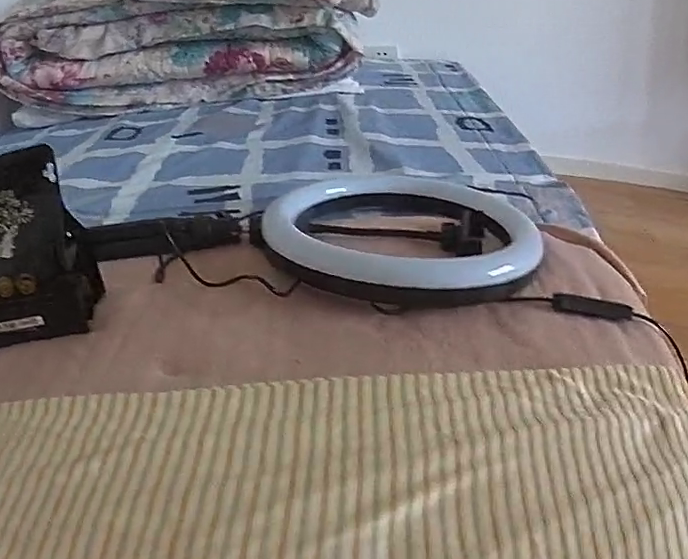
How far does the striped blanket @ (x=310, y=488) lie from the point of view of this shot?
about 31.4 centimetres
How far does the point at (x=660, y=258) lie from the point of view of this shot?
about 129.8 centimetres
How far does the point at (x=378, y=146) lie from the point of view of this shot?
about 85.8 centimetres
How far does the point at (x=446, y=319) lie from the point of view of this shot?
about 46.3 centimetres
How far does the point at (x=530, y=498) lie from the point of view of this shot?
about 30.9 centimetres
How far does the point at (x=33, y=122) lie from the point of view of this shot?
about 111.4 centimetres
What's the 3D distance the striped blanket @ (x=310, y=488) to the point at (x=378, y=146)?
about 62.4 centimetres
